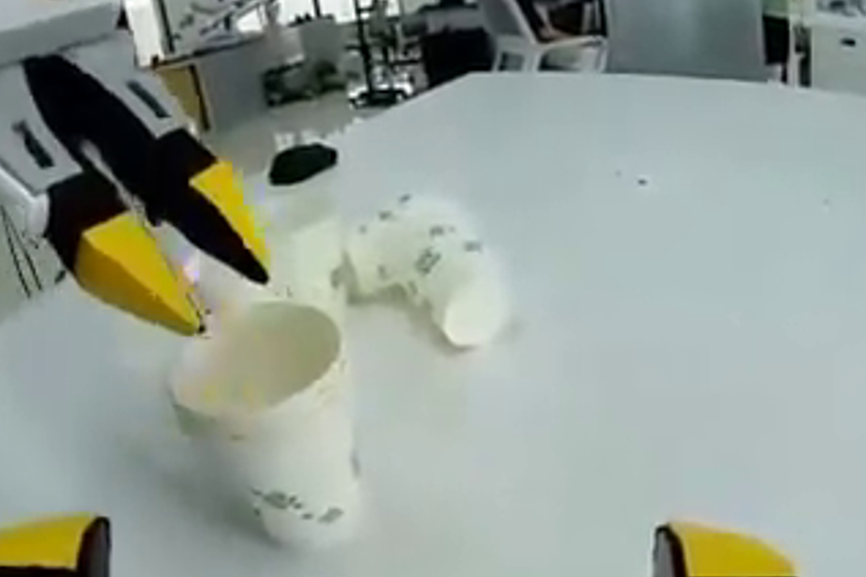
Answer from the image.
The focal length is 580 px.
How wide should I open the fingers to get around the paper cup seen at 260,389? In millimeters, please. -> Roughly 60 mm.
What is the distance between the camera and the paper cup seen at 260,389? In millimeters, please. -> 249 mm.
